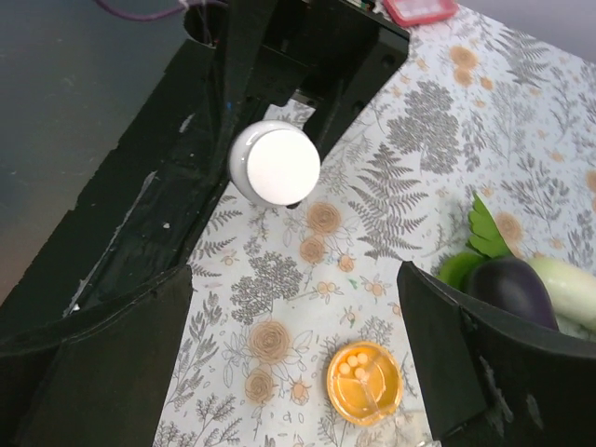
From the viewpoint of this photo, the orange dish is 35.2cm away.
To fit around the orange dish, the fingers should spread 7.3cm.
